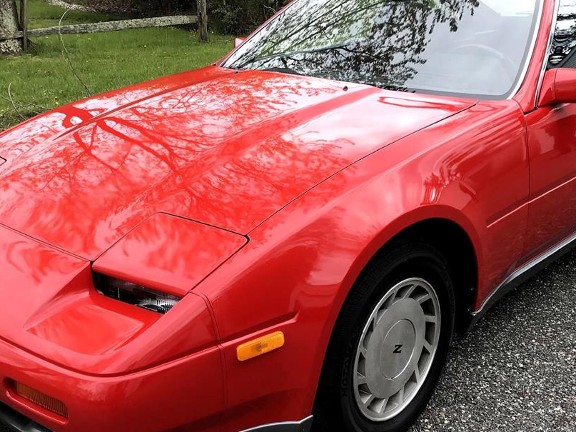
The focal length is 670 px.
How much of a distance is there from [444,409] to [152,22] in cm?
847

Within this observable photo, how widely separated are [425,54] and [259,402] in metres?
1.71

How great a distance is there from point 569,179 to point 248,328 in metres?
1.73

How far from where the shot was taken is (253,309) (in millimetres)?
1739

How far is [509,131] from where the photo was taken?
2.47 meters

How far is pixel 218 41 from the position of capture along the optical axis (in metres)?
11.2

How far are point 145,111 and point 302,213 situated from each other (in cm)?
113

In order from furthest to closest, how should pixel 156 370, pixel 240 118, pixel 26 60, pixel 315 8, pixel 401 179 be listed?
pixel 26 60 → pixel 315 8 → pixel 240 118 → pixel 401 179 → pixel 156 370

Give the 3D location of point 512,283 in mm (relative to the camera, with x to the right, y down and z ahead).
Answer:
(913, 276, 2731)

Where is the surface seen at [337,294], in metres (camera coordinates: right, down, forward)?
(0.14, 0.22, 1.87)

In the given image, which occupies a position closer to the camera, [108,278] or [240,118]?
[108,278]

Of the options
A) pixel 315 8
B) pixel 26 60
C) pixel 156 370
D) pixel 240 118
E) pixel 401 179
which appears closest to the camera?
pixel 156 370

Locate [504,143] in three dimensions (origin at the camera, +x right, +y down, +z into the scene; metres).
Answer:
(0.79, -0.26, 2.44)

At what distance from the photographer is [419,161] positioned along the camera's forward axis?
2.17 meters

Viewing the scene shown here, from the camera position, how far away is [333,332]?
1.94 meters

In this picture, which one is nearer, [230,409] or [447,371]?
[230,409]

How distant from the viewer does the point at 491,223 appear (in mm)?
2414

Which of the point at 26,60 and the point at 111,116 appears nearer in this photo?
the point at 111,116

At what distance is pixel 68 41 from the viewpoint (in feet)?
35.3

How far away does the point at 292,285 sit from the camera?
180cm

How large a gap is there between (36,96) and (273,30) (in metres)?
4.37

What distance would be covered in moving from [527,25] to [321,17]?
1010mm

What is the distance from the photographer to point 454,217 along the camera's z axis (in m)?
2.23
